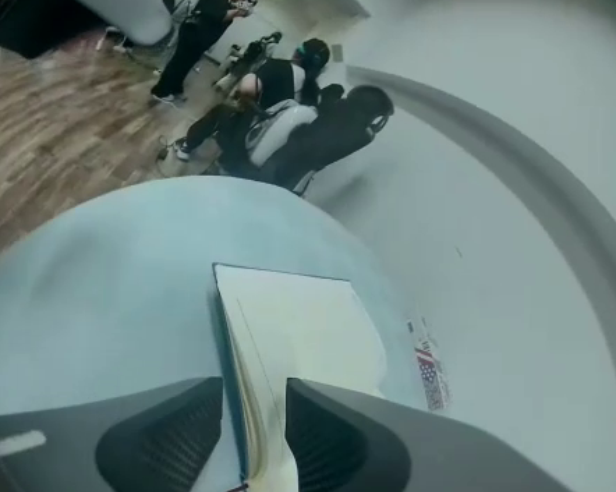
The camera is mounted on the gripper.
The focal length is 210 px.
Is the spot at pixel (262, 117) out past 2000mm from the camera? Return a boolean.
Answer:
false
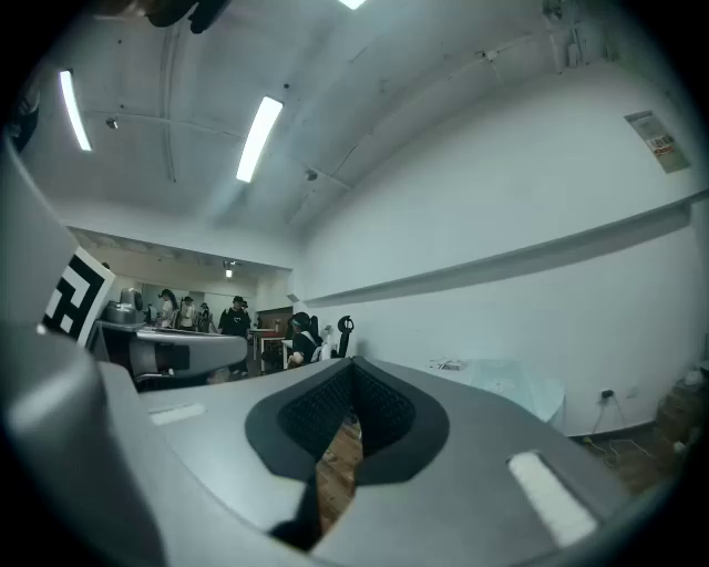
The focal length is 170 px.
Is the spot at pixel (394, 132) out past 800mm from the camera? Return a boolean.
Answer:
true
